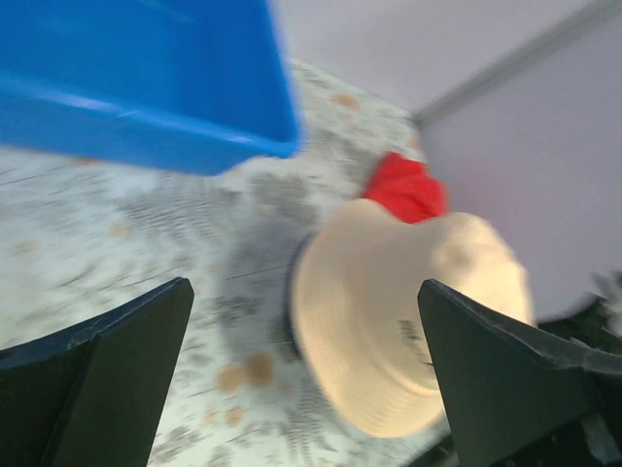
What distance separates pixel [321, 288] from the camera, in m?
0.363
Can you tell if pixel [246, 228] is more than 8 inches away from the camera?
Yes.
